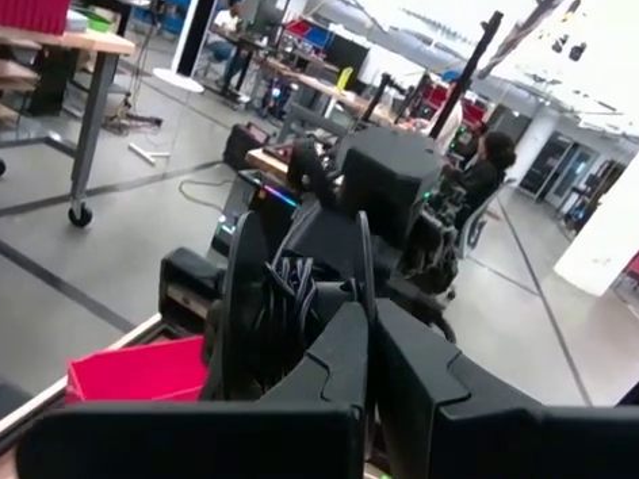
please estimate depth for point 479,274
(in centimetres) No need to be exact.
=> Approximately 444 centimetres.
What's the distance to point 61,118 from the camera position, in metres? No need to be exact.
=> Approximately 3.36 metres.
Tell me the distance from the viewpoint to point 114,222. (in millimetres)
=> Approximately 2543 millimetres.
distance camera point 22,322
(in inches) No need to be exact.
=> Approximately 66 inches.
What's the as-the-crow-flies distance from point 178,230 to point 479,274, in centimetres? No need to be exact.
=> Approximately 306 centimetres.
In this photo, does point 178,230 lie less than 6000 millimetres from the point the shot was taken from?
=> Yep.
